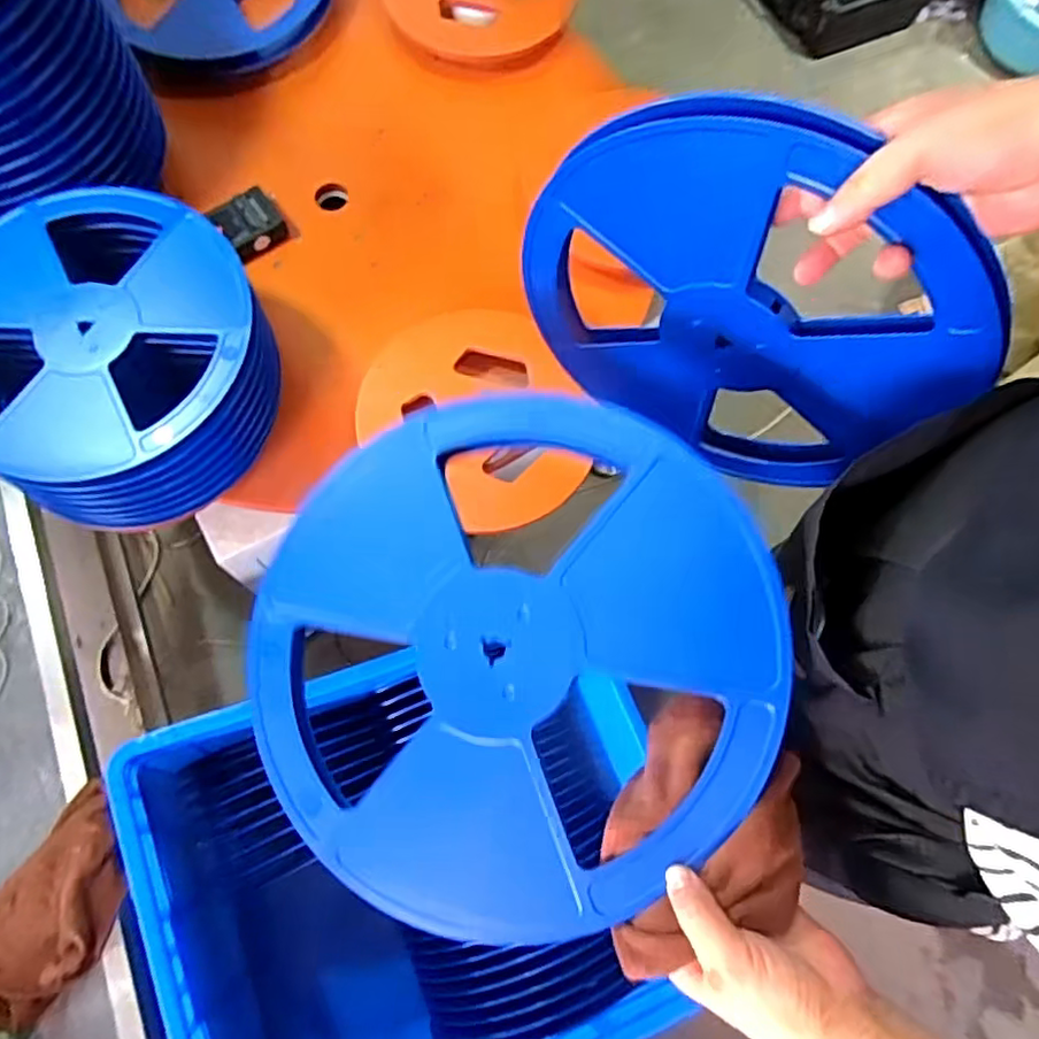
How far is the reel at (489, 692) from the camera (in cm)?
41.5
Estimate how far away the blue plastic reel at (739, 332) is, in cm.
47.6
